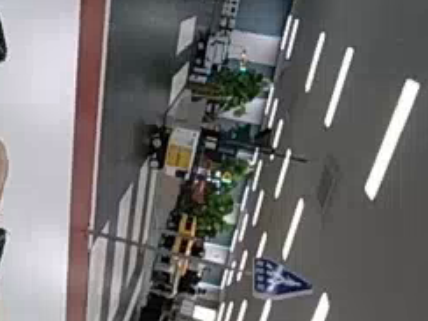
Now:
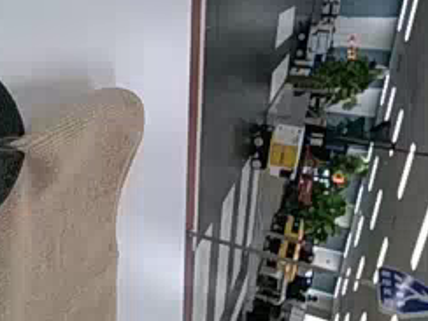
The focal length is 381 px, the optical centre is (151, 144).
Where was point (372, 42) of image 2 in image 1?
[260, 57]
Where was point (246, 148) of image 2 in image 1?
[145, 148]
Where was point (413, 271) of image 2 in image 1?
[284, 261]
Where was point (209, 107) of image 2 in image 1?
[110, 107]
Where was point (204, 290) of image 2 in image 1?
[99, 289]
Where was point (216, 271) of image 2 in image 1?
[111, 268]
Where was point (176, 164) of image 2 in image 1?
[61, 157]
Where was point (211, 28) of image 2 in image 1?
[115, 30]
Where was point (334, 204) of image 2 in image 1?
[223, 203]
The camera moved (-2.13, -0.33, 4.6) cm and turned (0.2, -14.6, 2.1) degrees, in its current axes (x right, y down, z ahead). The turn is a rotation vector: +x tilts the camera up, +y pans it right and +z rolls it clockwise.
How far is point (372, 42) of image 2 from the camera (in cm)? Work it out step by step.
Match in image 1: (260, 57)
Lens distortion: small
With the camera's turn undone = (260, 57) rotated by (-0.2, 14.6, -2.1) degrees = (372, 42)
Shift in x = 372 − 372 = 0 px, too small to triangulate
Estimated depth ≈ 1298.8 cm
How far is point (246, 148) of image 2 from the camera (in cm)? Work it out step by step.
Match in image 1: (145, 148)
Lens distortion: small
With the camera's turn undone = (145, 148) rotated by (-0.2, 14.6, -2.1) degrees = (244, 148)
Shift in x = 244 − 246 = -2 px, too small to triangulate
Estimated depth ≈ 542.3 cm
